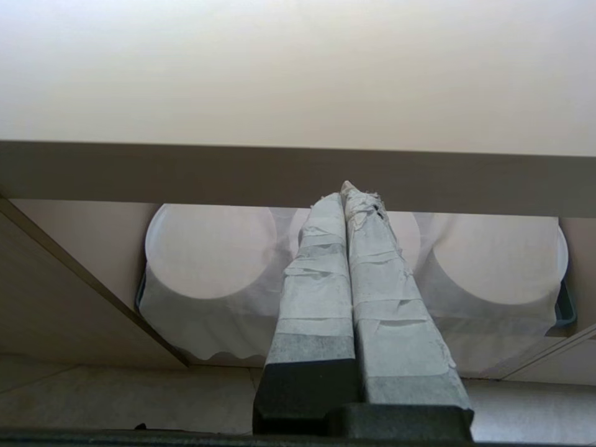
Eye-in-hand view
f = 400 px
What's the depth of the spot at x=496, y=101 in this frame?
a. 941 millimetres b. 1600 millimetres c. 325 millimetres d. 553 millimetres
c
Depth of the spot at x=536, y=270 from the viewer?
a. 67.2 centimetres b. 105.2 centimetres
a
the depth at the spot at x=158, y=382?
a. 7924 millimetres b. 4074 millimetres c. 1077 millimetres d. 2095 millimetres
c
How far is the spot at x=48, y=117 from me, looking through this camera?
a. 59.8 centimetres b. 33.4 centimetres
b
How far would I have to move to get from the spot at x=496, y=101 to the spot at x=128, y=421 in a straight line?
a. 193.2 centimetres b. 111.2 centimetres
b
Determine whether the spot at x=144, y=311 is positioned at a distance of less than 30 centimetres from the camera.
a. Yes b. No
b
